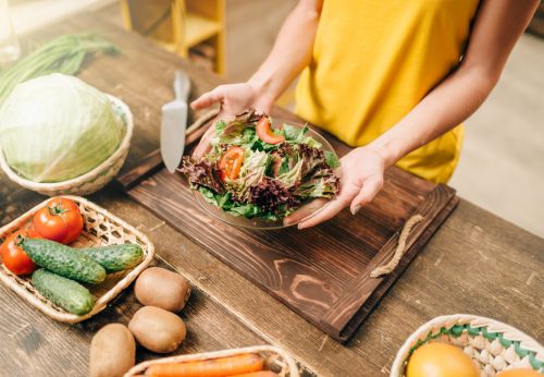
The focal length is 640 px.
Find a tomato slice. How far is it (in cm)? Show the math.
Pixel: (231, 162)
Endpoints: (224, 180), (238, 147)
Size in pixels = √((238 - 224)² + (180 - 147)²) = 36 px
Physical size ≈ 5.0 cm
Distance = focal length · physical size / size in pixels = 640 · 5.0 / 36 = 88.9 cm
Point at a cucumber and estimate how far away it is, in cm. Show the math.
Pixel: (64, 260)
Endpoints: (23, 243), (104, 278)
Size in pixels = √((104 - 23)² + (278 - 243)²) = 88 px
Physical size ≈ 11.2 cm
Distance = focal length · physical size / size in pixels = 640 · 11.2 / 88 = 81.5 cm
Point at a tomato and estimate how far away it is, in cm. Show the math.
Pixel: (59, 220)
Endpoints: (34, 219), (82, 221)
Size in pixels = √((82 - 34)² + (221 - 219)²) = 48 px
Physical size ≈ 6.4 cm
Distance = focal length · physical size / size in pixels = 640 · 6.4 / 48 = 85.3 cm
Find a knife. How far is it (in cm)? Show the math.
Pixel: (175, 123)
Endpoints: (169, 170), (182, 71)
Size in pixels = √((182 - 169)² + (170 - 71)²) = 100 px
Physical size ≈ 16.3 cm
Distance = focal length · physical size / size in pixels = 640 · 16.3 / 100 = 104.3 cm
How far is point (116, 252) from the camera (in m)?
0.826
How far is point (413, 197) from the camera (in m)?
0.974
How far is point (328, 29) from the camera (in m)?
1.004
